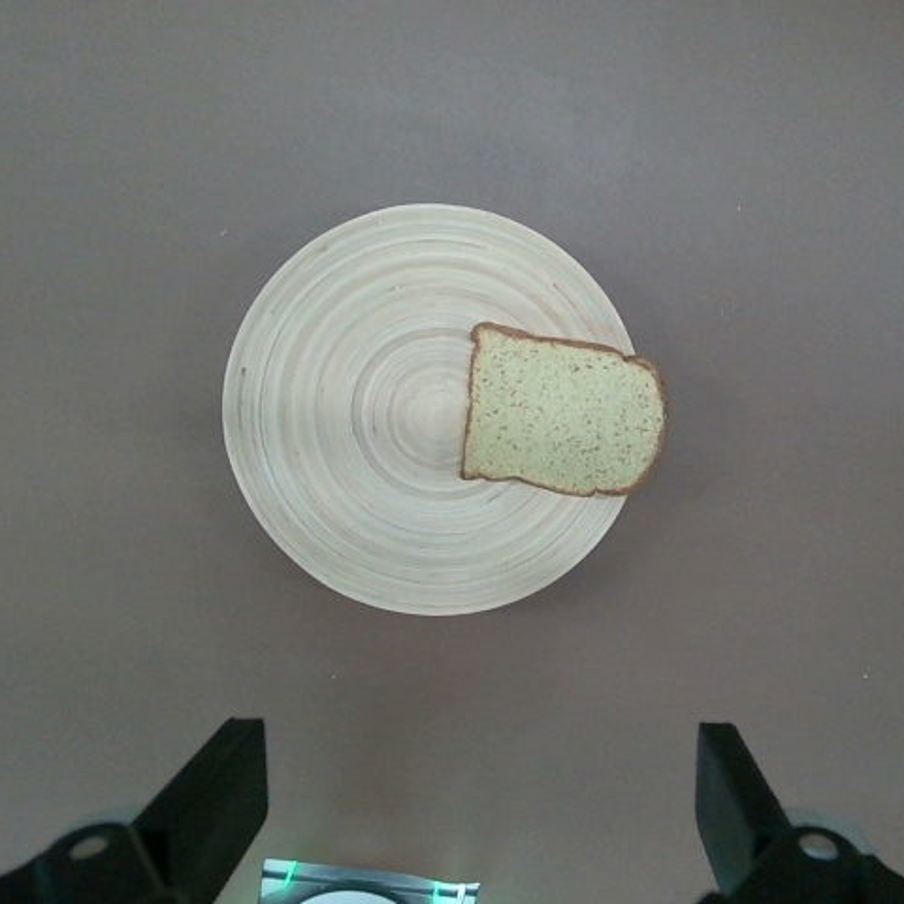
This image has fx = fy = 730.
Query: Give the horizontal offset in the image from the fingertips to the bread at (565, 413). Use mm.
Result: For the bread at (565, 413): 34 mm to the right.
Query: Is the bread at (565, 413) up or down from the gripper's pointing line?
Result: In the gripper's frame, the vertical direction toward the bread at (565, 413) is up.
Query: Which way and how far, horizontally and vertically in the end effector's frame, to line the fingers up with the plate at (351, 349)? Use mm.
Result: Aligning the claw with the plate at (351, 349) in the gripper frame takes 122 mm to the left and 110 mm up.
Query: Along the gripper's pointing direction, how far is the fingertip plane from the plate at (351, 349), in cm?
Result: About 37.9 cm, forward only.
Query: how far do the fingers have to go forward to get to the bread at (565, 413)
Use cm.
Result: 36.3 cm.
